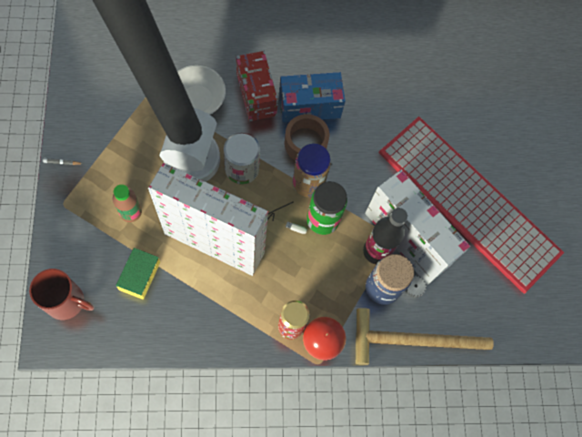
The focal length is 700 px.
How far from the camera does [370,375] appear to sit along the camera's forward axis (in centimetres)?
216.1

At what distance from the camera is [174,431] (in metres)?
2.074

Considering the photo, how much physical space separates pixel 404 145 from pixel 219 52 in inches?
18.77

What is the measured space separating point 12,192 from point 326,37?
4.004 feet

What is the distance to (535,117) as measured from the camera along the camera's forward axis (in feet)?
5.316

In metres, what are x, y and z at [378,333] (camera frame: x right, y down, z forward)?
(0.176, 0.231, 1.411)

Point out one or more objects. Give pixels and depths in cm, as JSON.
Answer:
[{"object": "bottle", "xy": [126, 203], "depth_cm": 139.1}, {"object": "keyboard", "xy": [472, 204], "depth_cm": 152.3}, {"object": "bowl", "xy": [203, 87], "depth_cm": 158.7}, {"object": "box", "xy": [421, 227], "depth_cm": 134.9}]

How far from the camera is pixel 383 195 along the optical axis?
1.374m

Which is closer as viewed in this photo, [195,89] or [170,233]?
[170,233]

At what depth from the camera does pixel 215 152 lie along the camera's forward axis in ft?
4.937

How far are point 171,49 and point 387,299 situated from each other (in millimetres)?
756

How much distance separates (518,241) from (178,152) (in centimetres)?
74.2

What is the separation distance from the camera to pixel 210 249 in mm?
1421

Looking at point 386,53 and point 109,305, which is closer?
point 109,305

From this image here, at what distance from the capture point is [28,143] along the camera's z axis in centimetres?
234.0

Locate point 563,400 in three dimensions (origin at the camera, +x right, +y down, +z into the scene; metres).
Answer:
(0.843, 0.562, 2.173)

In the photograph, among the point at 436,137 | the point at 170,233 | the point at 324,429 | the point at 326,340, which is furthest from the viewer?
the point at 324,429

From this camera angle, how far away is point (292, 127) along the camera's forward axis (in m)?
1.535
